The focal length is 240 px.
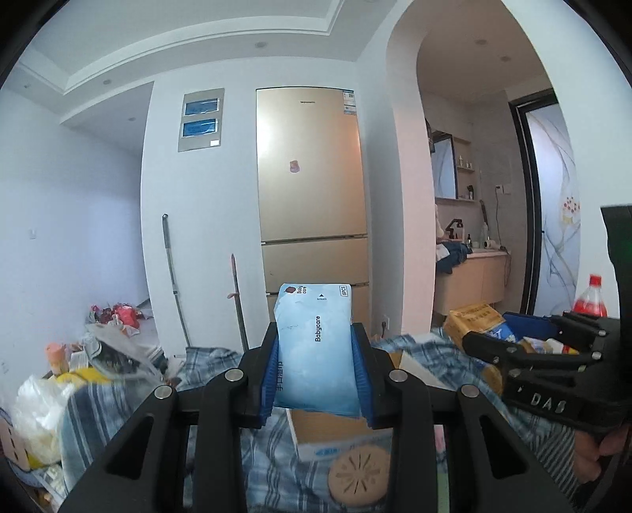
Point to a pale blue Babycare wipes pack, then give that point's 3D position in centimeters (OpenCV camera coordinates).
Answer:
[316,351], at (0.0, 3.7, 10.0)

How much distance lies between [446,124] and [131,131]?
346.1 cm

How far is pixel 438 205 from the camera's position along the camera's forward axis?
1777 mm

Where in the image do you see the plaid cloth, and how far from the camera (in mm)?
(205, 363), 418 mm

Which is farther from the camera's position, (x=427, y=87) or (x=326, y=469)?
(x=427, y=87)

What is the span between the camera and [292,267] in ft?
3.770

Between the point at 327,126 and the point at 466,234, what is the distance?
1.571 meters

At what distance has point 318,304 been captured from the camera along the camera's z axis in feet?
0.393

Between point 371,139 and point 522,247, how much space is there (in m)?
1.518

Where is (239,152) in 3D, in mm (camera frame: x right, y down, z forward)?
(-528, -780, 1483)

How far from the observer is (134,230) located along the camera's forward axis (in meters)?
2.757

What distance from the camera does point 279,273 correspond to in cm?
114.4

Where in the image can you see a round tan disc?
(358,480)

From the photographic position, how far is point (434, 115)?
1669 millimetres

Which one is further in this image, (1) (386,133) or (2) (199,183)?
(2) (199,183)

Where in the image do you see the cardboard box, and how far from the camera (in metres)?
(336, 432), 0.290 metres

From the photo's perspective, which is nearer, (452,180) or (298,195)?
(298,195)

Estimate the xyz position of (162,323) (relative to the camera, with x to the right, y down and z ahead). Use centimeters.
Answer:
(-116.5, 43.9, 154.8)

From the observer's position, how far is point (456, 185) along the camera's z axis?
1.776 m

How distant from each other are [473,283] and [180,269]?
6.759 ft

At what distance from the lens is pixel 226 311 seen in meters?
1.628
